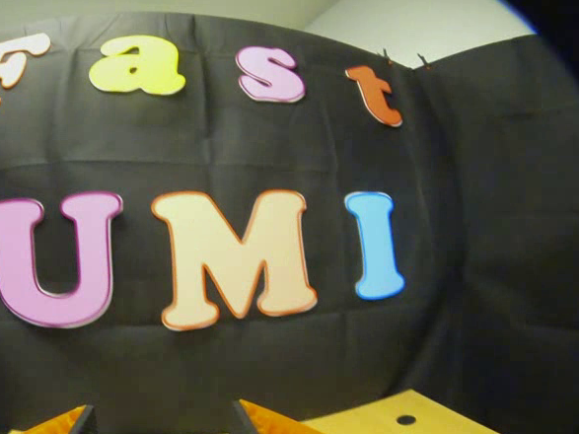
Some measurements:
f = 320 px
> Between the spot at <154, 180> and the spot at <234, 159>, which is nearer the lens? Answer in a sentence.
Between the spot at <234, 159> and the spot at <154, 180>, the one more in the foreground is the spot at <154, 180>.
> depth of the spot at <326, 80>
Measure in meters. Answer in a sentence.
The spot at <326, 80> is at a depth of 0.848 m.
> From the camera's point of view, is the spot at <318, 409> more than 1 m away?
no
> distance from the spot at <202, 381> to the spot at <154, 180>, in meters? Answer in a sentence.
The Euclidean distance from the spot at <202, 381> to the spot at <154, 180> measures 0.475 m.
